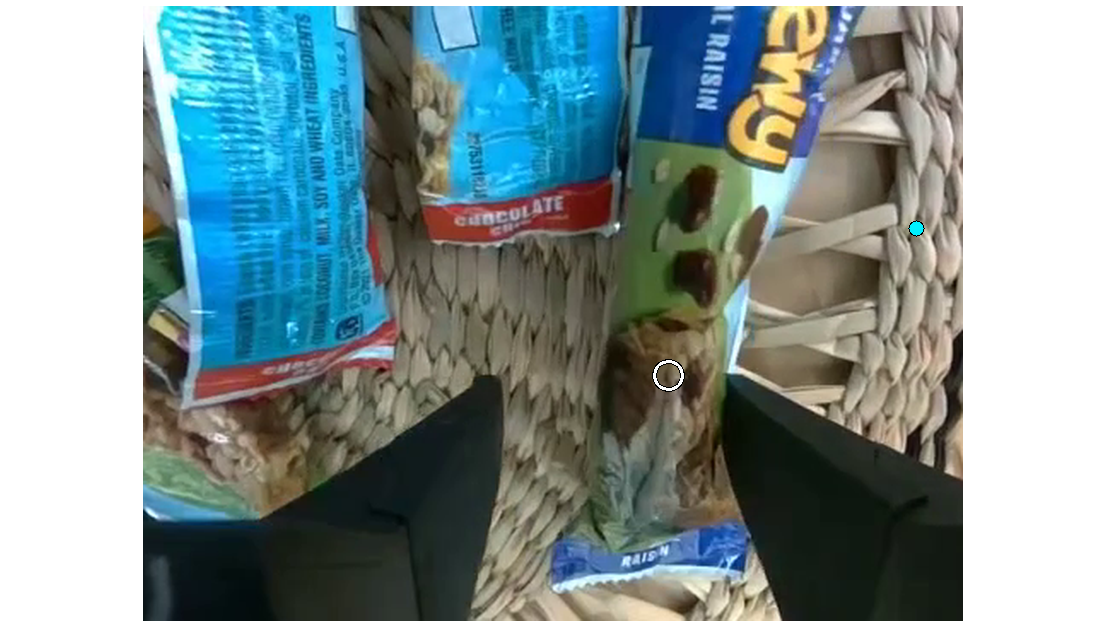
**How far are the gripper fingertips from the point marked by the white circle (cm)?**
2 centimetres

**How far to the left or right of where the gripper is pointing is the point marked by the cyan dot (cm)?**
5 centimetres to the right

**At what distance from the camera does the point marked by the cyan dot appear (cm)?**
10 centimetres

